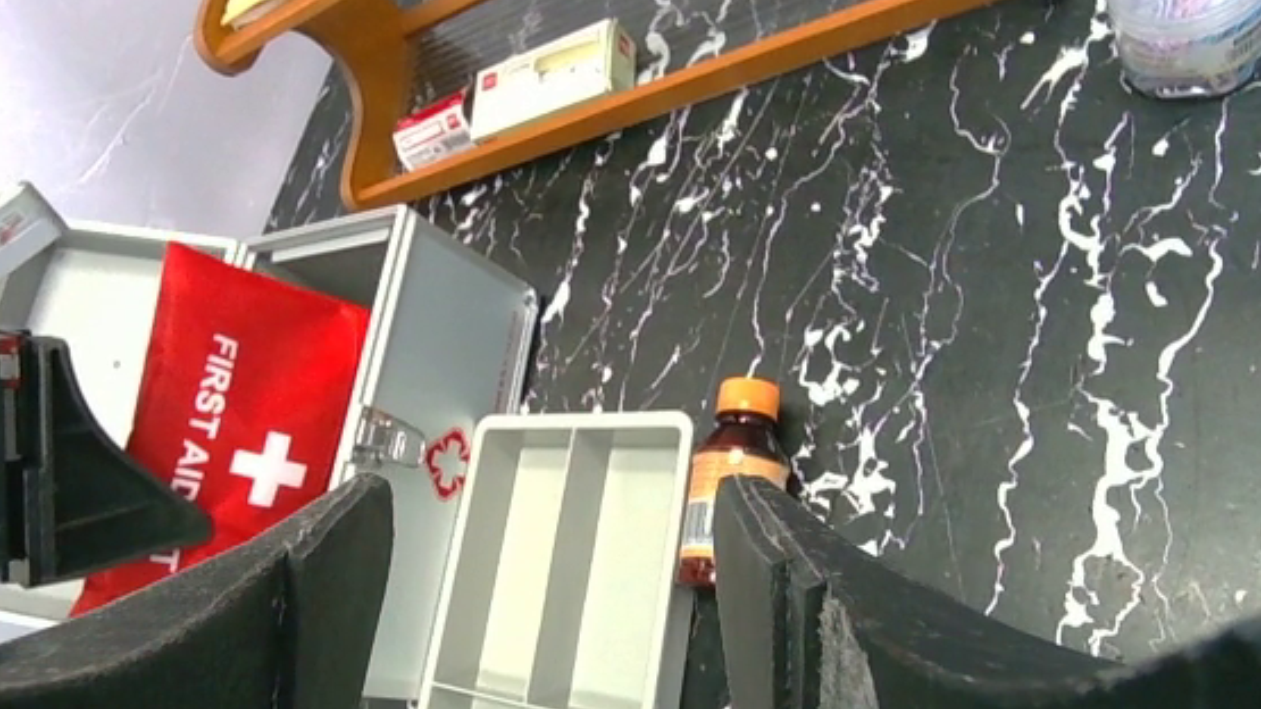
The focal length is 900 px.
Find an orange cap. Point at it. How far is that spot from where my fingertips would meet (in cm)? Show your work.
Where the fingertips would meet: pixel (550, 491), depth ≈ 14.9 cm
Orange cap: pixel (741, 394), depth ≈ 41.5 cm
Forward = object depth - fingertip depth = 41.5 - 14.9 = 26.6 cm
Right of the fingertips ≈ 7.4 cm
Down from the fingertips ≈ -1.5 cm
Total distance = √(forward² + right² + down²) = √(26.6² + 7.4² + (-1.5)²) = 27.7 cm
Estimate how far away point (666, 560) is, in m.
0.41
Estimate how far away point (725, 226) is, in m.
0.50
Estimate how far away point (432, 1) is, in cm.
72.2
